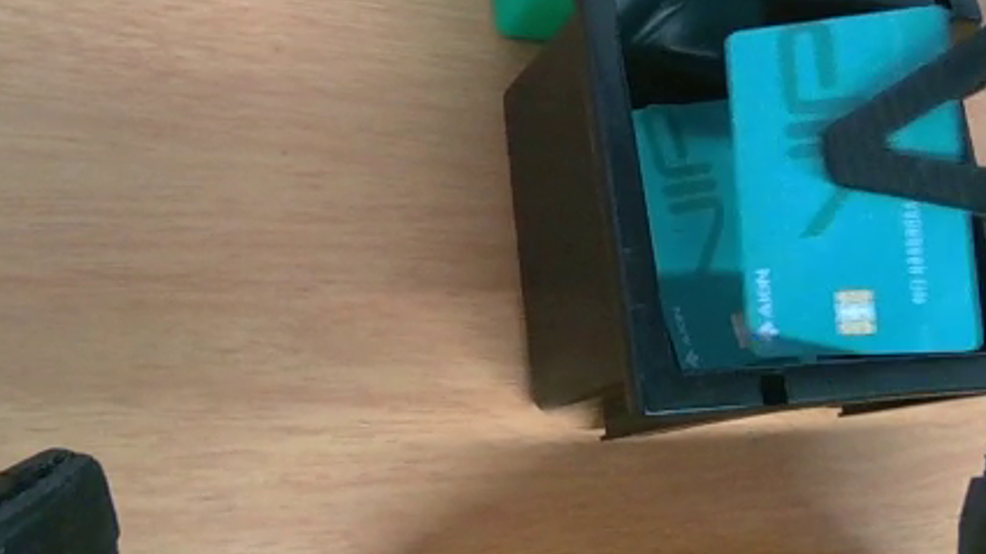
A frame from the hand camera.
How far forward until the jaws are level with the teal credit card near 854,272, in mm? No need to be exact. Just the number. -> 122
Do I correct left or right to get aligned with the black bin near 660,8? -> right
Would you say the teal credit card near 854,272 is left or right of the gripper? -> right
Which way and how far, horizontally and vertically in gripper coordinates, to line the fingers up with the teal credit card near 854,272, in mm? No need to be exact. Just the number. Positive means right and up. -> [77, -45]
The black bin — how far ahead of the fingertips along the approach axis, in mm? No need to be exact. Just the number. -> 176
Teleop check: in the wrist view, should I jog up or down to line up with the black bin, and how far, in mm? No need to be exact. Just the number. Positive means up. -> 7
